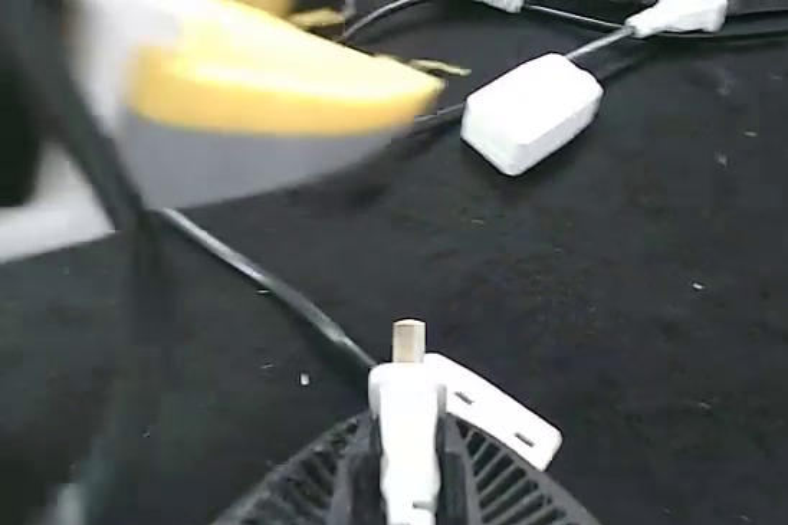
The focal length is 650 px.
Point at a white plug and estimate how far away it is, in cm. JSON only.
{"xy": [532, 111], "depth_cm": 23.5}
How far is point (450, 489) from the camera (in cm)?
11.4
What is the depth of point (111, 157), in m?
0.074
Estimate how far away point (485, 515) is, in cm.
9.8
